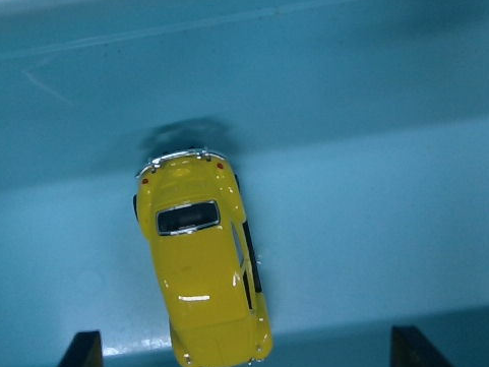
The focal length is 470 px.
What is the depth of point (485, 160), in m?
0.216
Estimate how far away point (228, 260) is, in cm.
19.5
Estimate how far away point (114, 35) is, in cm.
19.8
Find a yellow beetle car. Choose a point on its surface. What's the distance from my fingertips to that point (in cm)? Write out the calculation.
Where the fingertips would meet: pixel (243, 339), depth ≈ 16.0 cm
Yellow beetle car: pixel (189, 209), depth ≈ 19.4 cm
Forward = object depth − fingertip depth = 19.4 − 16.0 = 3.4 cm
Right of the fingertips ≈ -1.9 cm
Down from the fingertips ≈ -4.1 cm
Distance = √(forward² + right² + down²) = √(3.4² + (-1.9)² + (-4.1)²) = 5.7 cm
